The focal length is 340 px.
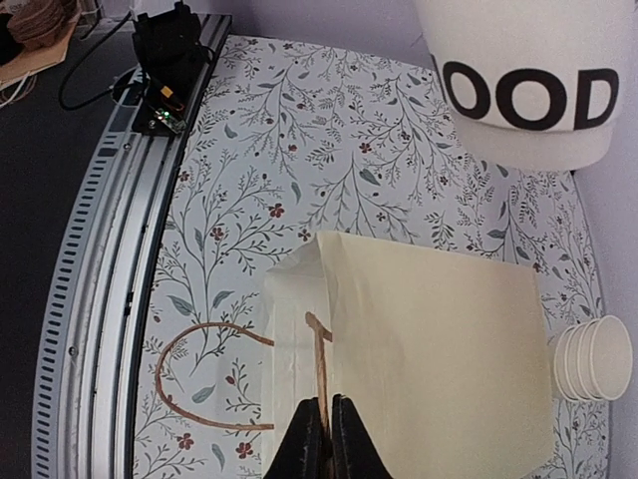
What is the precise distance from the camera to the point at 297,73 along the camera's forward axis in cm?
51.1

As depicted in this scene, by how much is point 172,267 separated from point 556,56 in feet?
1.260

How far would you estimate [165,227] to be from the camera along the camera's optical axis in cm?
37.8

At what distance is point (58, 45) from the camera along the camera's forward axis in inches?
17.89

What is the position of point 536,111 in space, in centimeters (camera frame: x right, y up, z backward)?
(5.7, 3.3, -7.3)

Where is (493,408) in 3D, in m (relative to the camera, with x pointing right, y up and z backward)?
(0.149, -0.148, -0.241)

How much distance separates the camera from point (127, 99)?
438 millimetres

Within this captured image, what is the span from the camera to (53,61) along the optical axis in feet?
1.434

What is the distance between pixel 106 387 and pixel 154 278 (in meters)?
0.138

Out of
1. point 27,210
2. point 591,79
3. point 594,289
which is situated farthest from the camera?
point 594,289

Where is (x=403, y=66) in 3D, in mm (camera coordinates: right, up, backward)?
(155, 320, -570)

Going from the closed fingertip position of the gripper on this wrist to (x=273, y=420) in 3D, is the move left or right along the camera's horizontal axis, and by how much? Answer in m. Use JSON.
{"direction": "left", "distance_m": 0.050}

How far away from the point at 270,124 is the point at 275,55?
16.3cm

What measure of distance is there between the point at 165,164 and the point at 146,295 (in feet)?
0.573

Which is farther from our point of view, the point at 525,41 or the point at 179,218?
the point at 179,218

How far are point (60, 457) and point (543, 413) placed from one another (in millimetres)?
522

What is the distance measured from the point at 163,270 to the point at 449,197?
0.393 metres

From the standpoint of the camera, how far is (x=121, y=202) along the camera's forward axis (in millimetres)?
377

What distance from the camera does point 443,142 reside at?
1.670 ft

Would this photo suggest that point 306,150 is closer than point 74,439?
No

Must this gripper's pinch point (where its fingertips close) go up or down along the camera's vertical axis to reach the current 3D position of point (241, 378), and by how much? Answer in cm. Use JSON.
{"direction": "down", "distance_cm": 9.6}

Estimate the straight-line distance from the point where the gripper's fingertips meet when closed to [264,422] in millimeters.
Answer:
271

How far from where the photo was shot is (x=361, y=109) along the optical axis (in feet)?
1.650

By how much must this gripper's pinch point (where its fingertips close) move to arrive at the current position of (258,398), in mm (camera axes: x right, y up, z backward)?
(-66, -117, -232)

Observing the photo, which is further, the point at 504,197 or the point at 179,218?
the point at 504,197

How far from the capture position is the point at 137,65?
1.535 feet

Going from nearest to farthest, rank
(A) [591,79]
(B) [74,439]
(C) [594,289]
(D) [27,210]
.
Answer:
(A) [591,79] → (B) [74,439] → (D) [27,210] → (C) [594,289]
